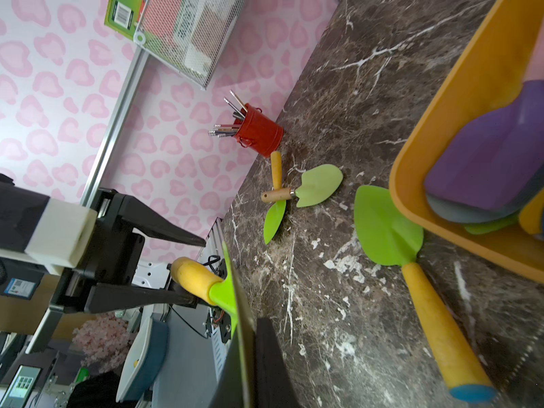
<question>Report the depth value at the spot at [460, 14]. Roughly is fine.</question>
<answer>329 mm</answer>
<question>What's the distance from my viewpoint to the spot at [422, 123]? Roughly is fine.</question>
<answer>232 mm</answer>
<question>What distance is the spot at [231, 166] from the camera at? Roughly is fine.</question>
<answer>761 mm</answer>
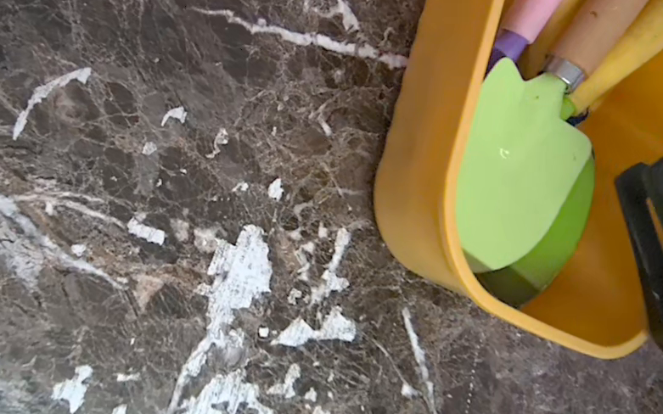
<question>Report the depth value at the spot at [530, 82]. Roughly is fine.</question>
<answer>310 mm</answer>
<question>What's the distance from my viewpoint to the spot at [118, 269]? Roughly is fine.</question>
<answer>237 mm</answer>
<question>What distance is the spot at [440, 221] from the camera at? Roughly is fine.</question>
<answer>257 mm</answer>
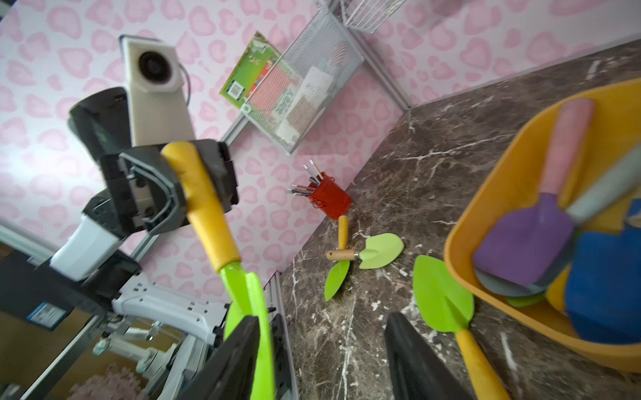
<question>Report the depth value at the spot at [473, 45]. Roughly is fine.</question>
<answer>501 mm</answer>
<question>What's the distance from my viewpoint to the spot at [108, 30]? Roughly is fine.</question>
<answer>592 mm</answer>
<question>What distance is the spot at [153, 114] from the camera at? Roughly is fine.</question>
<answer>166 mm</answer>
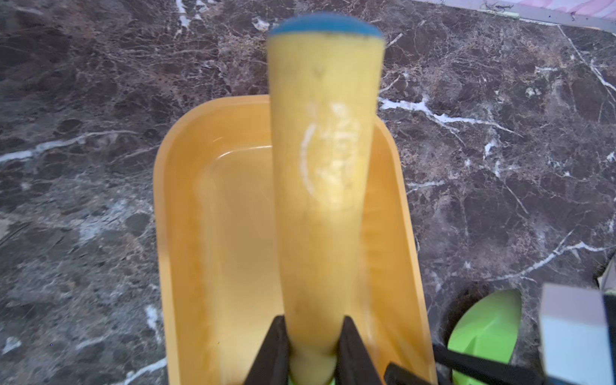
<question>Report the depth value at the spot at [469, 301]. Roughly is fine.</question>
<answer>268 mm</answer>
<question>What's the distance from my viewpoint to the spot at [177, 110]? Roughly is fine.</question>
<answer>218 mm</answer>
<question>What distance is the spot at [38, 258] from the camera at? Roughly is fine.</question>
<answer>186 mm</answer>
